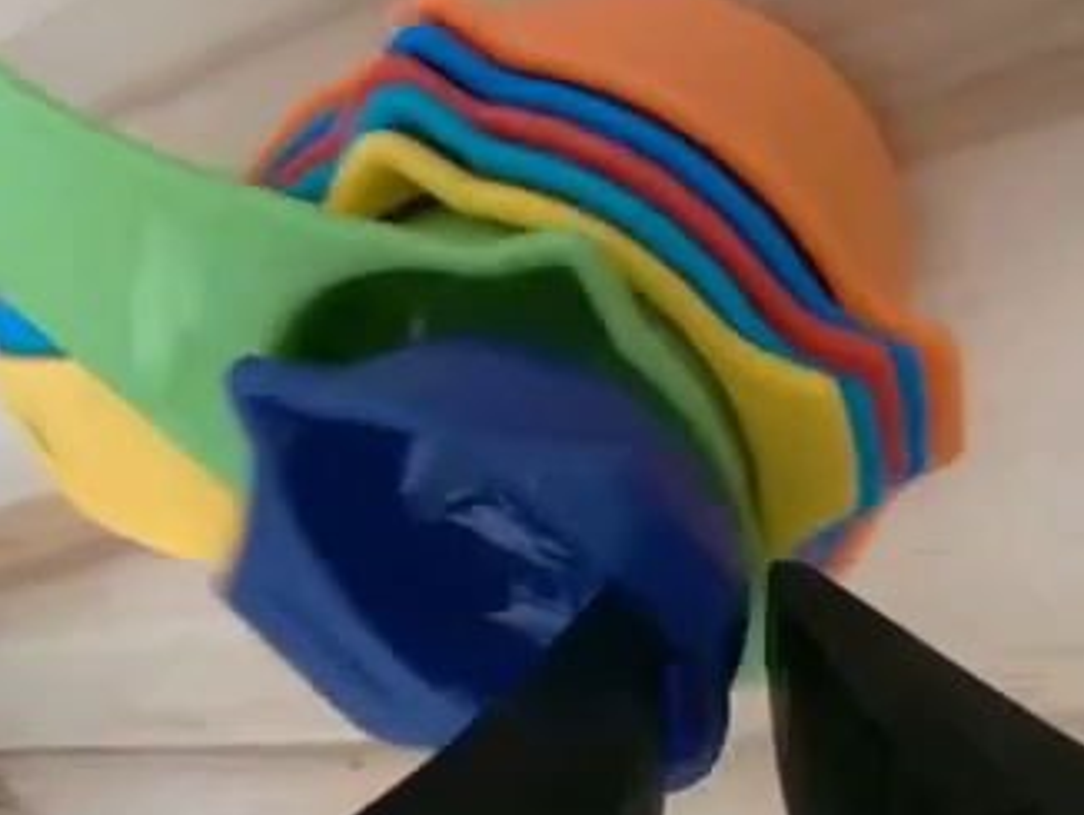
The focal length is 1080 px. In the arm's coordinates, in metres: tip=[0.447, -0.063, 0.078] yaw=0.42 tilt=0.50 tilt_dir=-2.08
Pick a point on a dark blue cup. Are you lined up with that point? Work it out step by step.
Dark blue cup: pixel (460, 547)
Going straight down, the gripper lands at: (763, 525)
Gap right in the picture: about -0.028 m
Gap up in the picture: about 0.001 m
Picture right, in the arm's axes = (cos(yaw), sin(yaw)) = (cos(0.42), sin(0.42)) = (0.913, 0.408)
Picture up, in the arm's axes = (-sin(yaw), cos(yaw)) = (-0.408, 0.913)
Move = gap right * picture right + gap up * picture up = -0.028 * (0.913, 0.408) + 0.001 * (-0.408, 0.913) = (-0.026, -0.011) m
Goal = tip + move = (0.447, -0.063) + (-0.026, -0.011) = (0.421, -0.074) m
Length of the move = sqrt((-0.026)^2 + (-0.011)^2) = 0.028 m
Lined up (within 0.02 m)? 0.028 >= 0.02, so no
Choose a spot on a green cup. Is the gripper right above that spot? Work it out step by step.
Green cup: pixel (171, 264)
Going straight down, the gripper lands at: (763, 525)
Gap right in the picture: about -0.066 m
Gap up in the picture: about 0.024 m
Picture right, in the arm's axes = (cos(yaw), sin(yaw)) = (cos(0.42), sin(0.42)) = (0.913, 0.408)
Picture up, in the arm's axes = (-sin(yaw), cos(yaw)) = (-0.408, 0.913)
Move = gap right * picture right + gap up * picture up = -0.066 * (0.913, 0.408) + 0.024 * (-0.408, 0.913) = (-0.070, -0.005) m
Goal = tip + move = (0.447, -0.063) + (-0.070, -0.005) = (0.377, -0.068) m
Length of the move = sqrt((-0.070)^2 + (-0.005)^2) = 0.070 m
Lined up (within 0.02 m)? 0.070 >= 0.02, so no
